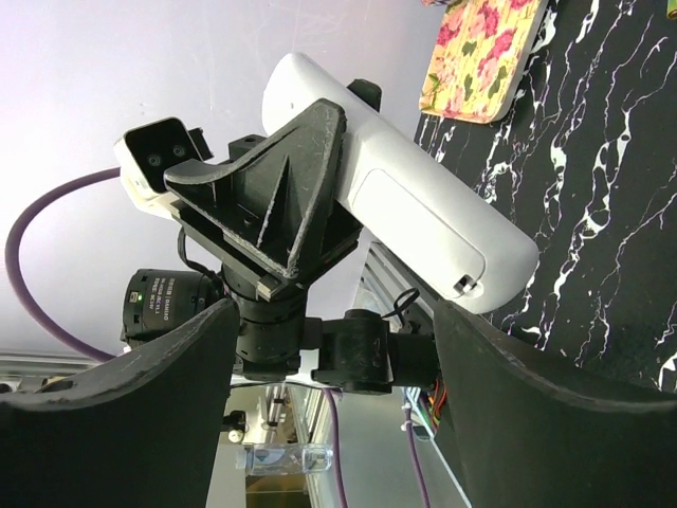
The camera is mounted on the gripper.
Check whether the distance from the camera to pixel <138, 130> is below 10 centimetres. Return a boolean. False
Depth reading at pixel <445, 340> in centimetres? 13.5
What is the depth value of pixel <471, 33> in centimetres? 53.4
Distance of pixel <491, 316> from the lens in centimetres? 43.1
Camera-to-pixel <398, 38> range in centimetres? 63.1
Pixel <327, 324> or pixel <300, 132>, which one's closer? pixel <300, 132>
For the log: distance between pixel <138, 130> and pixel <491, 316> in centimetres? 36.1
